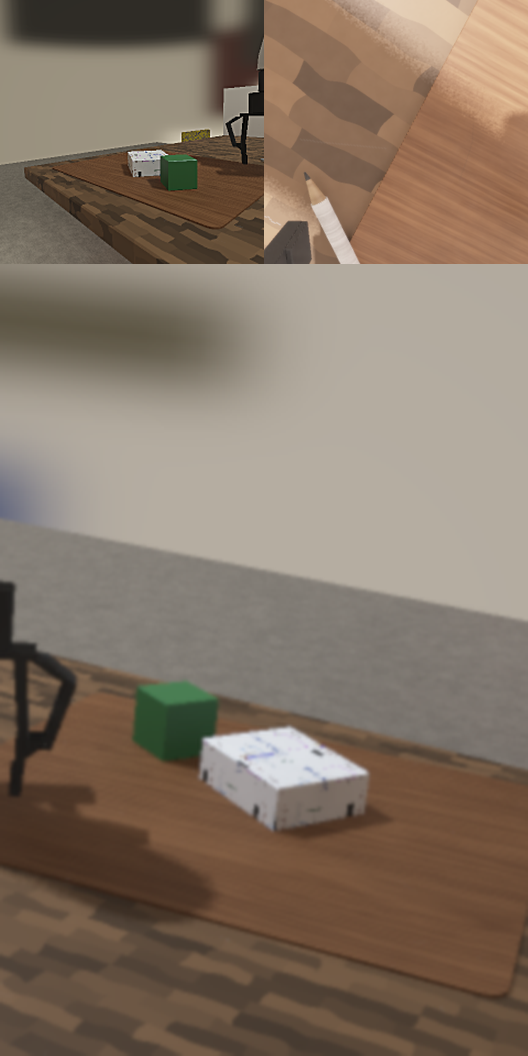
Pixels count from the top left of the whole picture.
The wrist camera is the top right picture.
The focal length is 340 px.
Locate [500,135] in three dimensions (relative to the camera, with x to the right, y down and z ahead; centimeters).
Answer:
(4.2, 0.2, 13.7)

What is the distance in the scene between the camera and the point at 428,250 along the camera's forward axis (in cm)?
15.0

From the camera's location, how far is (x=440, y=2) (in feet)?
0.424

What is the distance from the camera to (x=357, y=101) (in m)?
0.139

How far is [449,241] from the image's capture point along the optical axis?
14.9cm

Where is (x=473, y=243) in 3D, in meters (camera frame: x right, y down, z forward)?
(0.034, 0.049, 0.148)

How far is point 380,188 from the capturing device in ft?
0.475

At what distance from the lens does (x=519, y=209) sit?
14.4cm

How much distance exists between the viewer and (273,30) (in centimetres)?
13.5

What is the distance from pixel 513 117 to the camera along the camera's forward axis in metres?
0.135

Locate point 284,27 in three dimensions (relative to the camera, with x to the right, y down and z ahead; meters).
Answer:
(-0.042, -0.039, 0.134)

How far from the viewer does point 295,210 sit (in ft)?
0.497
